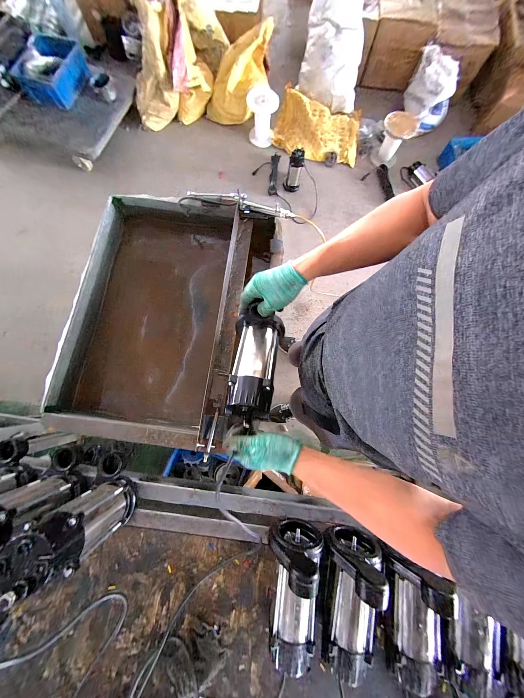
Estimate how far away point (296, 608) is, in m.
0.406
